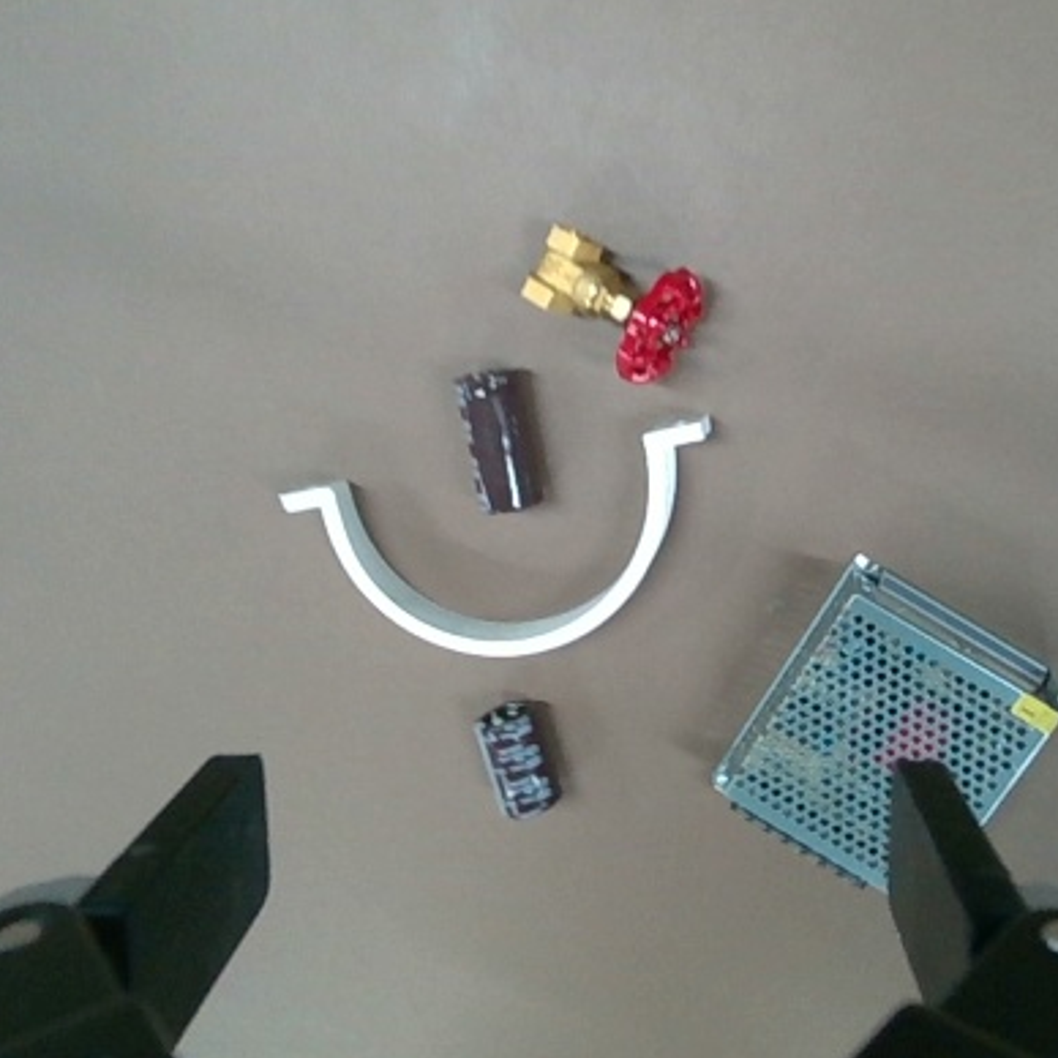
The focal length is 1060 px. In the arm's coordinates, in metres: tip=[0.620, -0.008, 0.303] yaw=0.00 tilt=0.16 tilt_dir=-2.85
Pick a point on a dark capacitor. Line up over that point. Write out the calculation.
Dark capacitor: at (500, 440)
Going straight down, the gripper lands at: (727, 463)
Offset right in the image ≈ -0.096 m
Offset up in the image ≈ 0.014 m
Image right, in the arm's axes = (cos(yaw), sin(yaw)) = (cos(0.00), sin(0.00)) = (1.000, 0.000)
Image up, in the arm's axes = (-sin(yaw), cos(yaw)) = (0.000, 1.000)
Move = offset right × image right + offset up × image up = -0.096 × (1.000, 0.000) + 0.014 × (0.000, 1.000) = (-0.096, 0.014) m
Target = tip + move = (0.620, -0.008) + (-0.096, 0.014) = (0.524, 0.006) m
Length of the move = √((-0.096)² + 0.014²) = 0.097 m
Already lined up (within 0.02 m)? 0.097 ≥ 0.02, so no
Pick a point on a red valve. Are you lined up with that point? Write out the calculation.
Red valve: at (623, 306)
Going straight down, the gripper lands at: (727, 463)
Offset right in the image ≈ -0.041 m
Offset up in the image ≈ 0.071 m
Image right, in the arm's axes = (cos(yaw), sin(yaw)) = (cos(0.00), sin(0.00)) = (1.000, 0.000)
Image up, in the arm's axes = (-sin(yaw), cos(yaw)) = (0.000, 1.000)
Move = offset right × image right + offset up × image up = -0.041 × (1.000, 0.000) + 0.071 × (0.000, 1.000) = (-0.041, 0.071) m
Target = tip + move = (0.620, -0.008) + (-0.041, 0.071) = (0.579, 0.063) m
Length of the move = √((-0.041)² + 0.071²) = 0.082 m
Lined up (within 0.02 m)? 0.082 ≥ 0.02, so no
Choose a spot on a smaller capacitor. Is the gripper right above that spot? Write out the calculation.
Smaller capacitor: at (519, 756)
Going straight down, the gripper lands at: (727, 463)
Offset right in the image ≈ -0.095 m
Offset up in the image ≈ -0.134 m
Image right, in the arm's axes = (cos(yaw), sin(yaw)) = (cos(0.00), sin(0.00)) = (1.000, 0.000)
Image up, in the arm's axes = (-sin(yaw), cos(yaw)) = (0.000, 1.000)
Move = offset right × image right + offset up × image up = -0.095 × (1.000, 0.000) + (-0.134) × (0.000, 1.000) = (-0.095, -0.134) m
Target = tip + move = (0.620, -0.008) + (-0.095, -0.134) = (0.525, -0.142) m
Length of the move = √((-0.095)² + (-0.134)²) = 0.164 m
Lined up (within 0.02 m)? 0.164 ≥ 0.02, so no
